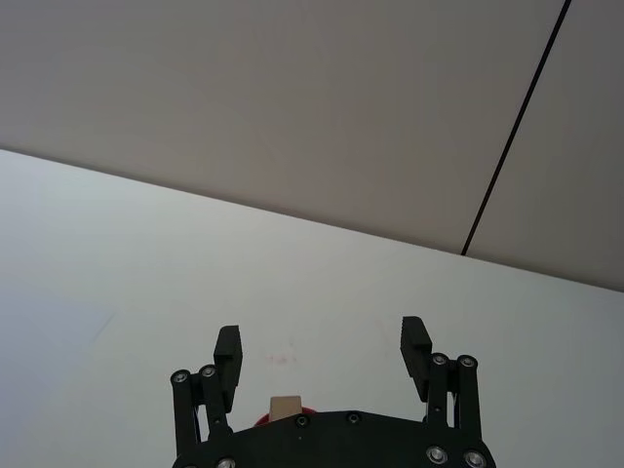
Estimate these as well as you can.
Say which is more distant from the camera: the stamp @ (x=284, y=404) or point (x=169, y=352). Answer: point (x=169, y=352)
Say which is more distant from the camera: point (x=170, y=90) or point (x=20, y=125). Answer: point (x=20, y=125)
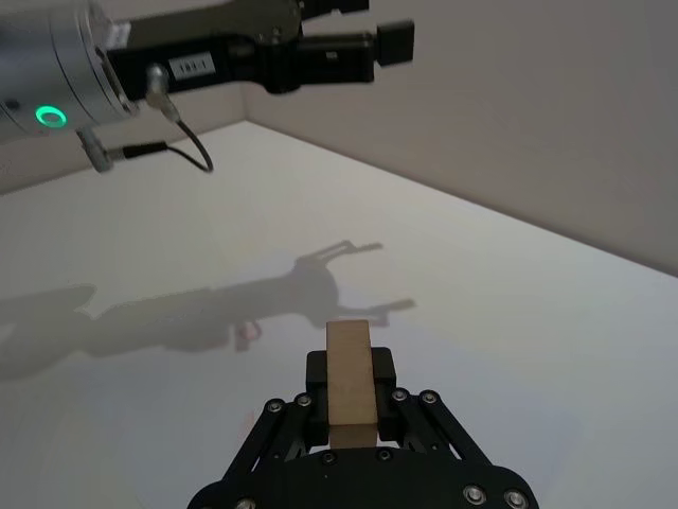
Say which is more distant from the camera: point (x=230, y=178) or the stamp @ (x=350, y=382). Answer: point (x=230, y=178)
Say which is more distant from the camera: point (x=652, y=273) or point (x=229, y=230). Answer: point (x=229, y=230)
